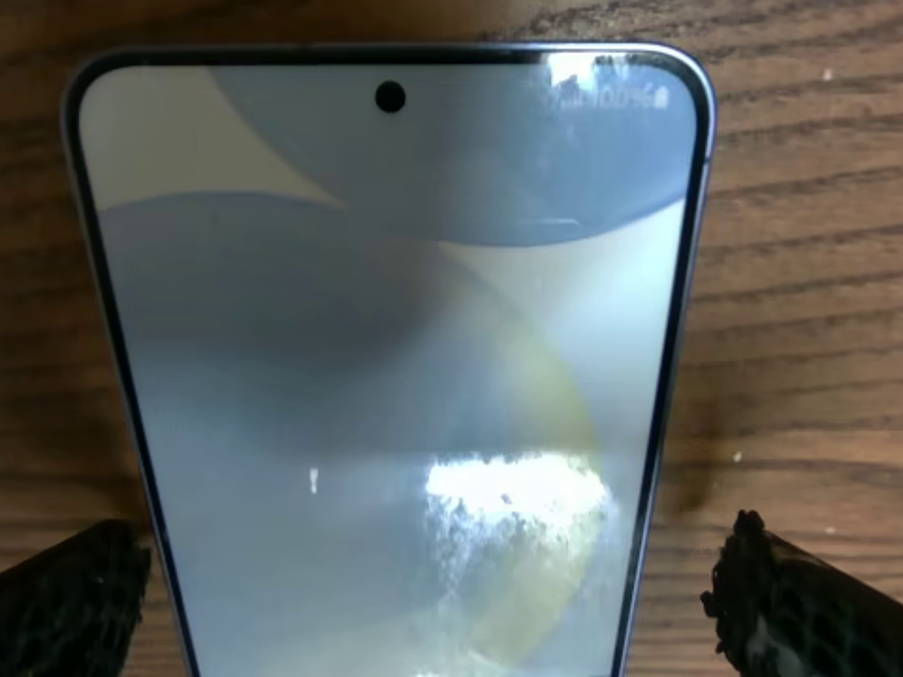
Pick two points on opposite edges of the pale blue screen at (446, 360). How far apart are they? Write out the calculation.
Real size ≈ 7.8 cm
Edge pixels: (117, 360), (676, 360)
Size in the image = 676 - 117 = 559 px
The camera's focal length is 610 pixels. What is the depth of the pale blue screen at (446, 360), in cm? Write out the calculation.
Distance = focal length × real size / size in the image = 610 × 7.8 / 559 = 8.5 cm
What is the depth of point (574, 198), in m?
0.076
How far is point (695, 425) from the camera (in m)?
0.099
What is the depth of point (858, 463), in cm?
10.3
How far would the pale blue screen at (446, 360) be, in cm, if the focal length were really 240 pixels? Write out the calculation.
Distance = focal length × real size / size in the image = 240 × 7.8 / 559 = 3.3 cm
